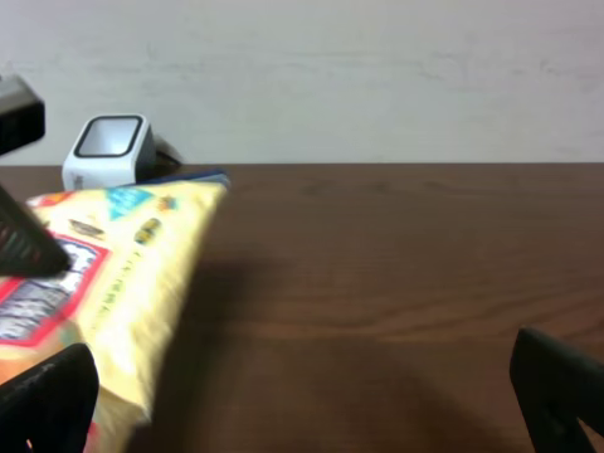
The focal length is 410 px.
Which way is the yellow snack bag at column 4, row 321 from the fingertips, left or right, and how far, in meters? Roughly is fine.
left 0.13 meters
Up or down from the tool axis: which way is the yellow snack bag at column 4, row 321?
down
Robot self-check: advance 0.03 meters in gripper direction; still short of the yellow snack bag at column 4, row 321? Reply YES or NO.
YES
